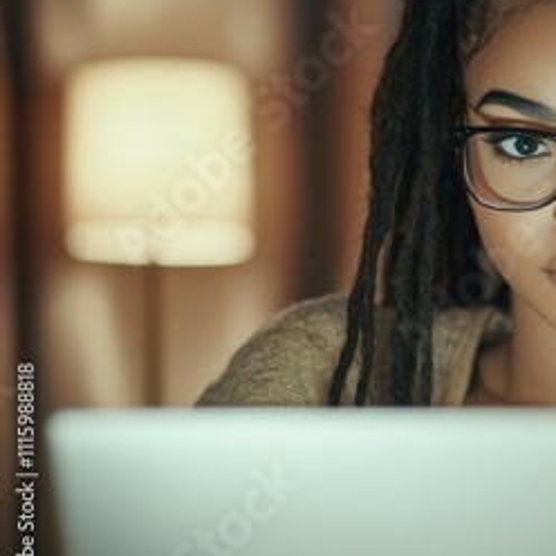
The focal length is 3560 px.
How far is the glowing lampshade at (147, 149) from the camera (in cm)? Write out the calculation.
Opposite edges: (158, 58), (158, 265)
True size ≈ 15.1 cm
Size in pixels = 265 − 58 = 207 px
Distance = focal length × true size / size in pixels = 3560 × 15.1 / 207 = 259.7 cm
